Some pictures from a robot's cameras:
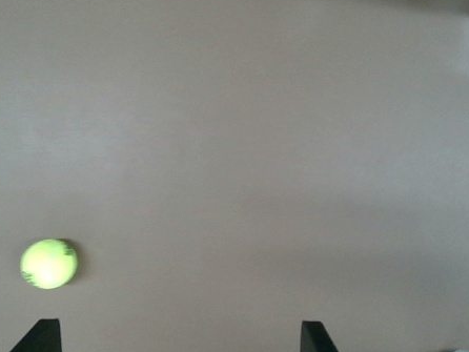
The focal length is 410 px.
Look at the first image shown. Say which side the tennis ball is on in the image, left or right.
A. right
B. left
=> B. left
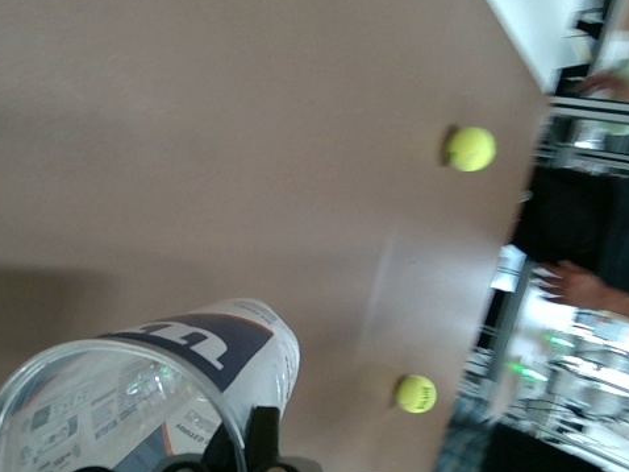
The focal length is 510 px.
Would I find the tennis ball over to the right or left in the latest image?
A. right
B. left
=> A. right
